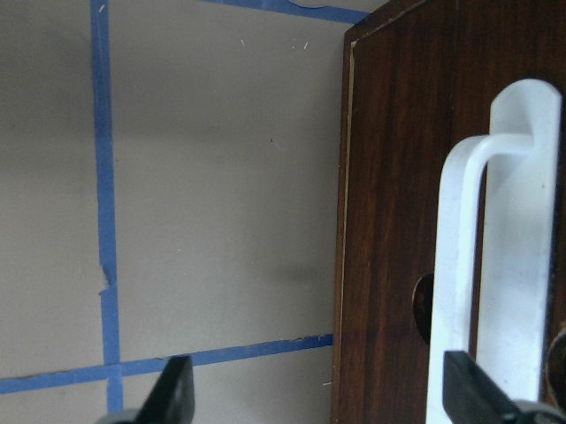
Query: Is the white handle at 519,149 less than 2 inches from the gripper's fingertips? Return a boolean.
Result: false
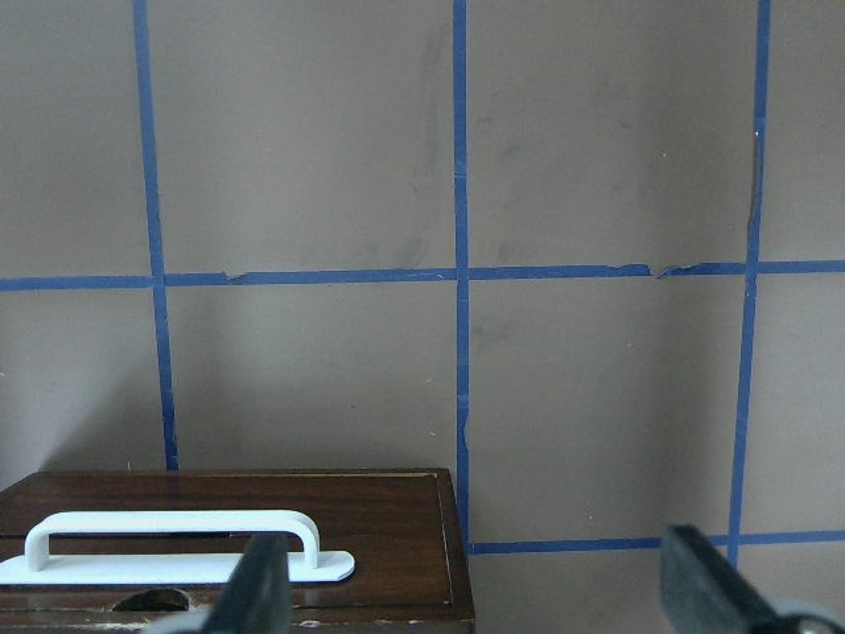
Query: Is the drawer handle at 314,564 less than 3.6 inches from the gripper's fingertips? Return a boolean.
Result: false
